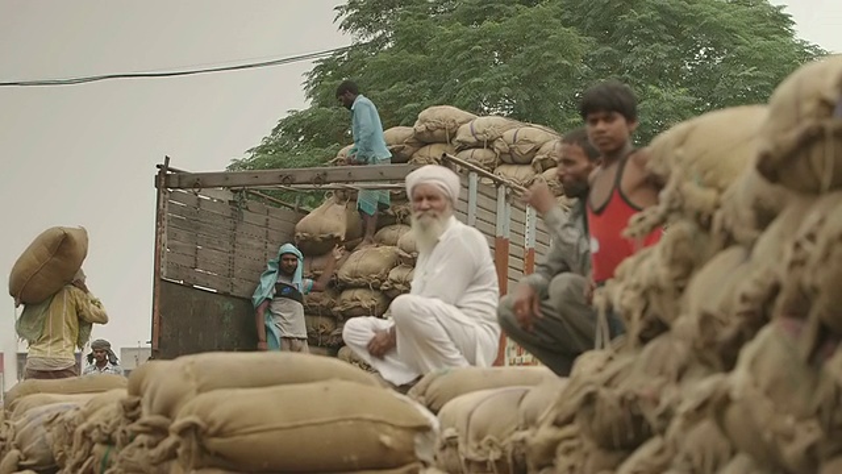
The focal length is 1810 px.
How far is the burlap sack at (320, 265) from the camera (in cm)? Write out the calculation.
Edge pixels: (304, 265), (349, 253)
Physical size ≈ 33.9 cm
Size in pixels = √((349 - 304)² + (265 - 253)²) = 47 px
Depth = focal length · physical size / size in pixels = 1810 · 33.9 / 47 = 1305.5 cm
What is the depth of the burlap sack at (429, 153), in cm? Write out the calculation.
Edge pixels: (411, 156), (454, 152)
Physical size ≈ 34.4 cm
Size in pixels = √((454 - 411)² + (156 - 152)²) = 43 px
Depth = focal length · physical size / size in pixels = 1810 · 34.4 / 43 = 1448.0 cm
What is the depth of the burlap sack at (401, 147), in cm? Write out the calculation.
Edge pixels: (386, 144), (424, 144)
Physical size ≈ 30.9 cm
Size in pixels = 424 - 386 = 38 px
Depth = focal length · physical size / size in pixels = 1810 · 30.9 / 38 = 1471.8 cm
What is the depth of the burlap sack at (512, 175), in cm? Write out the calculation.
Edge pixels: (499, 165), (534, 178)
Physical size ≈ 28.4 cm
Size in pixels = √((534 - 499)² + (178 - 165)²) = 37 px
Depth = focal length · physical size / size in pixels = 1810 · 28.4 / 37 = 1389.3 cm
